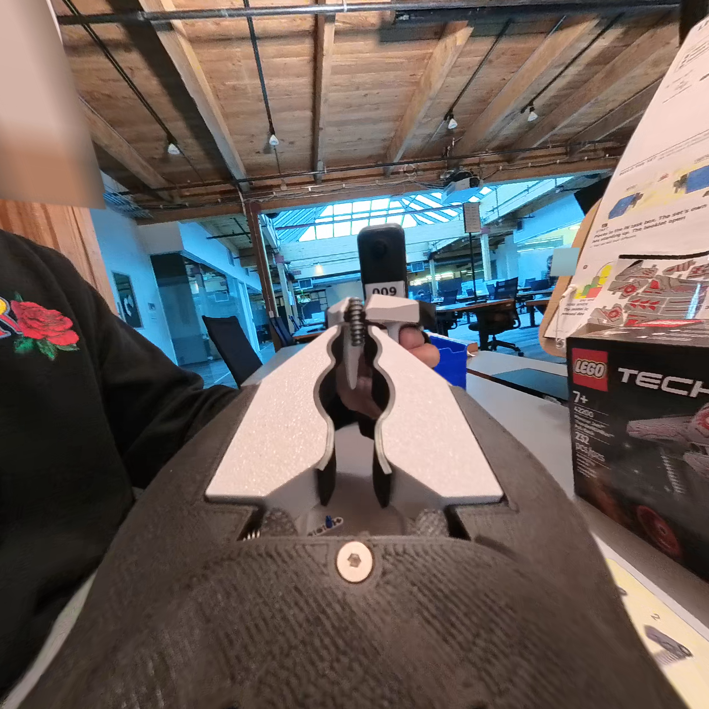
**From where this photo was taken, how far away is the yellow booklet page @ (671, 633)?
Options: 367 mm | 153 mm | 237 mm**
153 mm

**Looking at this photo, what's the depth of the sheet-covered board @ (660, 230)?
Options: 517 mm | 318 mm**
318 mm

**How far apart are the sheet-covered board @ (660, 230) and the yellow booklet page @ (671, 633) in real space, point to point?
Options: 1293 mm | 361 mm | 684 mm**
361 mm

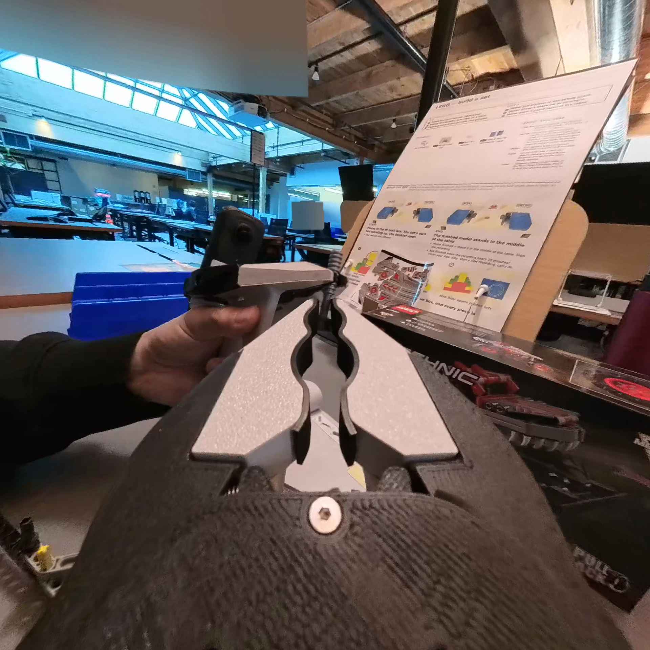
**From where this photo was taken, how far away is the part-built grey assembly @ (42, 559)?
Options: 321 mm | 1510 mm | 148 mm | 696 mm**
148 mm

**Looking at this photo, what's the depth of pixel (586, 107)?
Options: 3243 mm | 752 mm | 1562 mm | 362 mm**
362 mm

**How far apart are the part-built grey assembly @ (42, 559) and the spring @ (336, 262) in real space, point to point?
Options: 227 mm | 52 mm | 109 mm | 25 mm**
227 mm

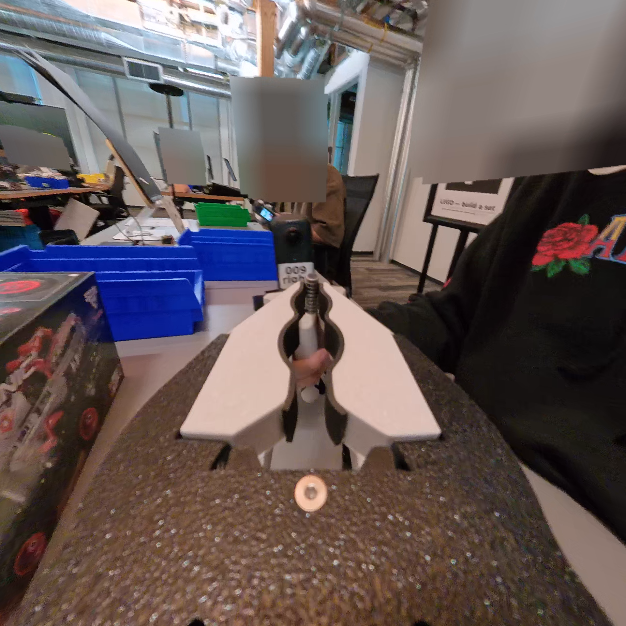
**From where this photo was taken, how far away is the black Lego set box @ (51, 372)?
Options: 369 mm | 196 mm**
196 mm

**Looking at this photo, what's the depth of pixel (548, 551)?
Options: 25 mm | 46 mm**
46 mm

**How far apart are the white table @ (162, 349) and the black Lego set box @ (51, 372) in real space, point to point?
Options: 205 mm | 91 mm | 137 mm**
205 mm

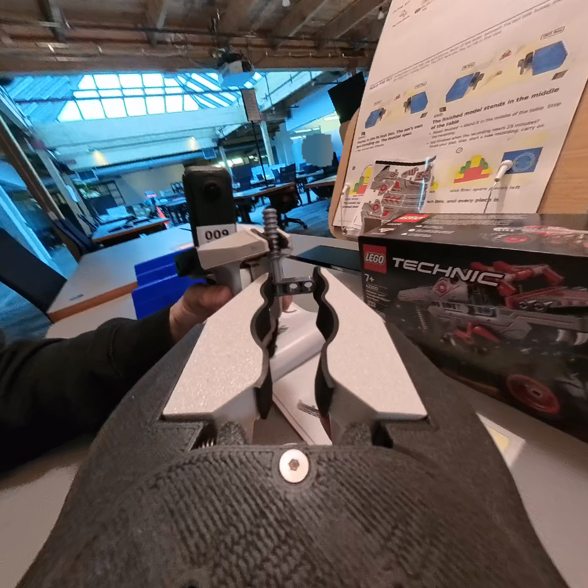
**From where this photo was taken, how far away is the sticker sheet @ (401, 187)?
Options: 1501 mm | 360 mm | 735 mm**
360 mm

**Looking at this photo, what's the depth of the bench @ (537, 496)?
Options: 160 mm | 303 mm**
160 mm

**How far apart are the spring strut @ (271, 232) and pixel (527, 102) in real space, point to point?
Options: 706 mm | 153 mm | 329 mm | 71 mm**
329 mm

